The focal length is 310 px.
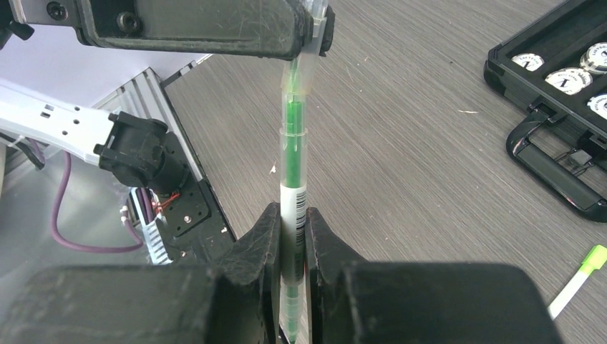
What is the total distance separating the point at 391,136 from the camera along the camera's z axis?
17.68 inches

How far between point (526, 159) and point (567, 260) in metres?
0.118

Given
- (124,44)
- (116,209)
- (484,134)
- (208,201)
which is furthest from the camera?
(116,209)

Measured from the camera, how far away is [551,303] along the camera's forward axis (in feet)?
1.034

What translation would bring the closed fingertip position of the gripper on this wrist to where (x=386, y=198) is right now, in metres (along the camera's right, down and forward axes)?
(0.119, 0.012, 0.265)

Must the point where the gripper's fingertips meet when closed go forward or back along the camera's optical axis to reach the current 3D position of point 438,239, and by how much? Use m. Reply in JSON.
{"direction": "forward", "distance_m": 0.226}

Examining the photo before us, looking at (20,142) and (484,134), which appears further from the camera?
(20,142)

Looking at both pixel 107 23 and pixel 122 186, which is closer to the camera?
pixel 107 23

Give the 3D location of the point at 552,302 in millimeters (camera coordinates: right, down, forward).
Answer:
(263, 132, 319)

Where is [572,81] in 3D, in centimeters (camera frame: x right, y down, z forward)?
(32.8, -11.4, 36.8)

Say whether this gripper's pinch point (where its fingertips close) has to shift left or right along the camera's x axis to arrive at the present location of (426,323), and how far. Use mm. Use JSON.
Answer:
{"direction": "right", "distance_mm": 16}

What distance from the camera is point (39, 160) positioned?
0.644 m

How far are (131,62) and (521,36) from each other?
0.700 meters

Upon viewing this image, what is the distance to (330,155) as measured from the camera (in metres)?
0.466

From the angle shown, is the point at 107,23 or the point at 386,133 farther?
the point at 386,133

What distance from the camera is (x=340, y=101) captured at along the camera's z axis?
501 millimetres

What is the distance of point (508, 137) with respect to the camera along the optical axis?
0.380m

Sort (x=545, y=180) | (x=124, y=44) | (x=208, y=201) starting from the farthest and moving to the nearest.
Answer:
(x=208, y=201) → (x=545, y=180) → (x=124, y=44)

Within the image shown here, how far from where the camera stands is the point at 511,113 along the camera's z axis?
41.2 centimetres

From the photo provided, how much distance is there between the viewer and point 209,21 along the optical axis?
10.0cm

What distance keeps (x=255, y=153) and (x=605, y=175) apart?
44.7 centimetres

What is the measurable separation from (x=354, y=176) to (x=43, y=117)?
1.287ft

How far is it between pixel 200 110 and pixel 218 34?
1.695 ft

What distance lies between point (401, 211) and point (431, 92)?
193 mm

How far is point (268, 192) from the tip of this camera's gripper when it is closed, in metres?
0.324

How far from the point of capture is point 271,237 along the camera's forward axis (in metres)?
0.102

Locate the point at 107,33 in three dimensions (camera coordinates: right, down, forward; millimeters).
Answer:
(-70, -51, 110)
